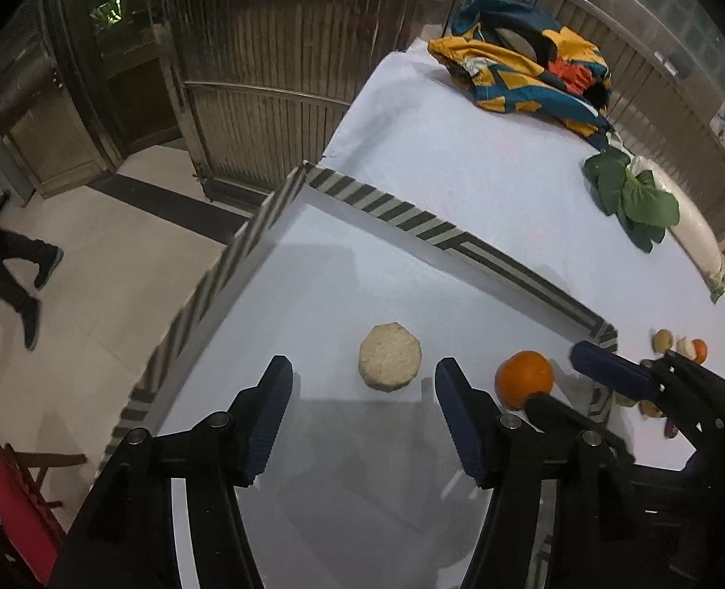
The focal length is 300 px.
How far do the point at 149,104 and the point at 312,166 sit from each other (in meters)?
1.649

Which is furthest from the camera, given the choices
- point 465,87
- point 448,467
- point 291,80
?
point 291,80

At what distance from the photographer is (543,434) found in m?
0.070

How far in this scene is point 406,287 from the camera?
0.170 metres

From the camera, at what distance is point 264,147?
78.8 cm

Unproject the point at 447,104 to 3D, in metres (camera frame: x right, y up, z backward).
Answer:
(0.093, 0.208, -0.266)

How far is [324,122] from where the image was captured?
644mm

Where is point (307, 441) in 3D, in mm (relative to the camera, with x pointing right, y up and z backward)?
(-27, -72, -131)

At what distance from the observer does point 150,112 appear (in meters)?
1.051

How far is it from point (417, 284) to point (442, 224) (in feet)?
0.129

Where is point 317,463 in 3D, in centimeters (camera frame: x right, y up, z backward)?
(-2.2, -8.2, -12.7)

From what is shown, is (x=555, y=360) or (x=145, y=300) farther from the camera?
(x=145, y=300)

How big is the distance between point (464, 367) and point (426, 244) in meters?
0.073

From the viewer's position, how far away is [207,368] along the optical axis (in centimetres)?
13.7

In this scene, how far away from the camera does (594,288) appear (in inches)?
7.58

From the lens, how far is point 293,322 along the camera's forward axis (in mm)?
154

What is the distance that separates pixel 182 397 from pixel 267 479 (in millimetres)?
61

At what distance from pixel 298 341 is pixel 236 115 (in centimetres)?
83.4

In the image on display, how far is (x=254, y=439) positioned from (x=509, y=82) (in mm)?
386

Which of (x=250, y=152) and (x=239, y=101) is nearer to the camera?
(x=239, y=101)

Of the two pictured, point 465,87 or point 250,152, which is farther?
point 250,152

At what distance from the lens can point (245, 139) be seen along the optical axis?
776 millimetres

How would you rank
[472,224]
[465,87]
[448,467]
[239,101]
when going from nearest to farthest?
[448,467]
[472,224]
[465,87]
[239,101]
